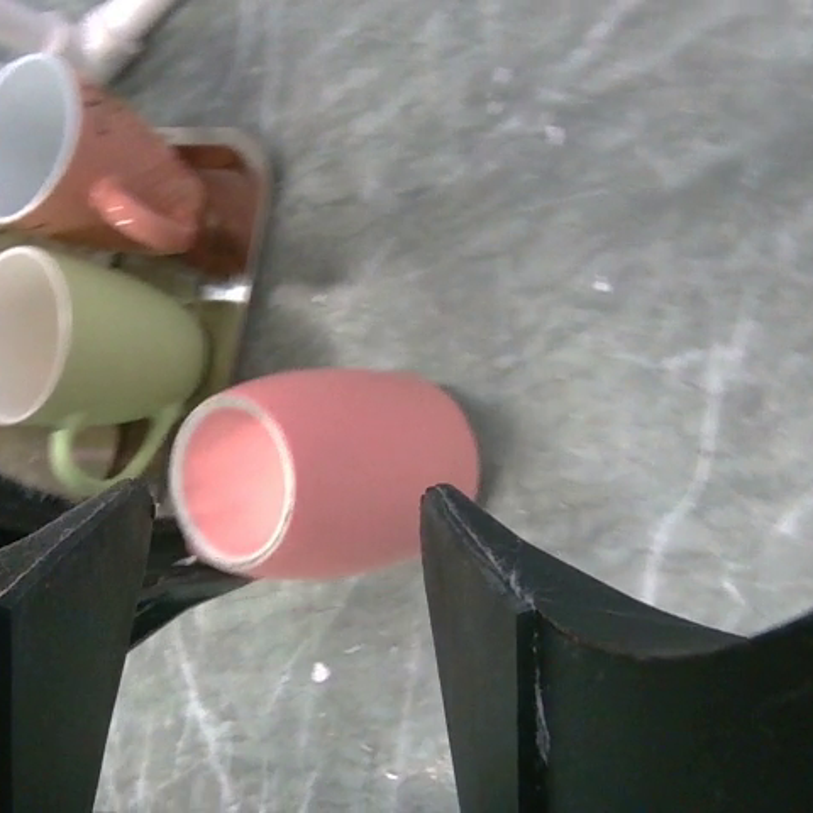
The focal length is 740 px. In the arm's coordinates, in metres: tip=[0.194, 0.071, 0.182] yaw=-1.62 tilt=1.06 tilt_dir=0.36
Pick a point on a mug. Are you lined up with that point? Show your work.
Mug: at (77, 342)
Going straight down, the gripper lands at: (557, 469)
Error right in the image ≈ -0.173 m
Error up in the image ≈ 0.053 m
Image right, in the arm's axes = (cos(yaw), sin(yaw)) = (cos(-1.62), sin(-1.62)) = (-0.049, -0.999)
Image up, in the arm's axes = (-sin(yaw), cos(yaw)) = (0.999, -0.049)
Move = error right · image right + error up · image up = -0.173 · (-0.049, -0.999) + 0.053 · (0.999, -0.049) = (0.061, 0.170) m
Target = tip + move = (0.194, 0.071) + (0.061, 0.170) = (0.255, 0.241) m
Length of the move = √(0.061² + 0.170²) = 0.181 m
Lined up (within 0.02 m)? 0.181 ≥ 0.02, so no
